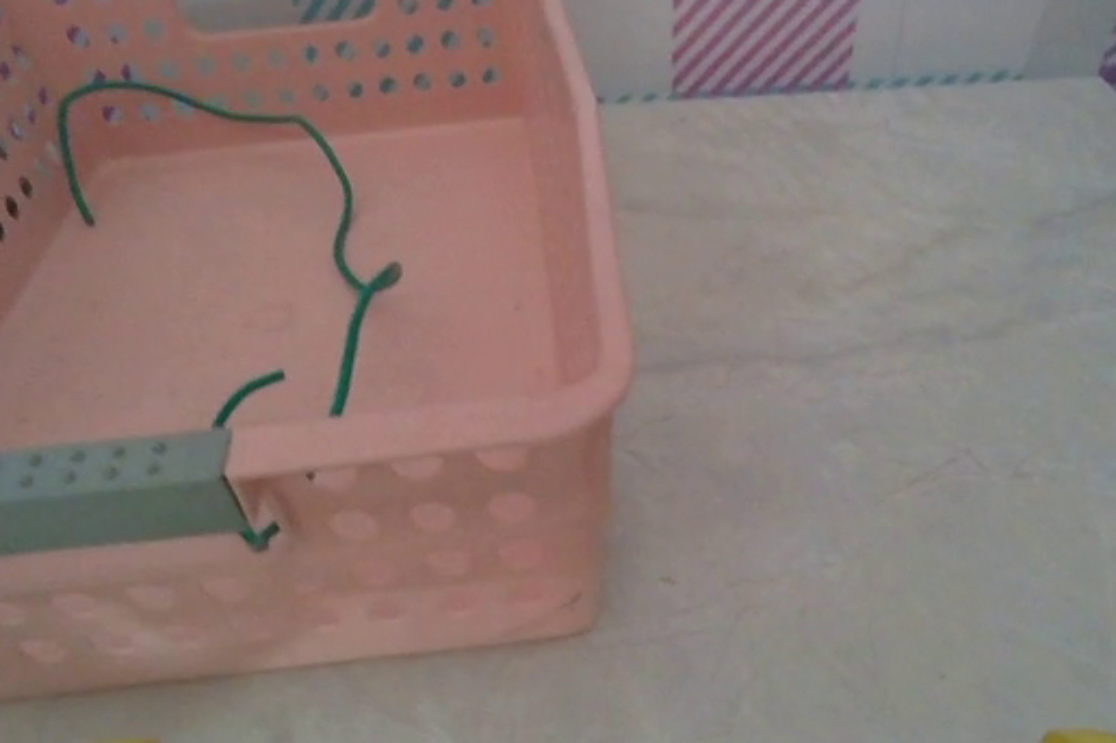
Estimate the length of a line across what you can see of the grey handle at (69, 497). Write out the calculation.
True size ≈ 1.6 cm
Opposite edges: (64, 445), (75, 546)
Size in pixels = sqrt((75 - 64)^2 + (546 - 445)^2) = 102 px
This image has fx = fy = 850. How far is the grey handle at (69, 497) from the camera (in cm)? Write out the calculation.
Distance = focal length * true size / size in pixels = 850 * 1.6 / 102 = 13.3 cm
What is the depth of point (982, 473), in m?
0.23
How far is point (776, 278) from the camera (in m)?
0.29
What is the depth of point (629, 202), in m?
0.33
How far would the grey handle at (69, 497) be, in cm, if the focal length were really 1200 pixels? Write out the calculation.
Distance = focal length * true size / size in pixels = 1200 * 1.6 / 102 = 18.8 cm
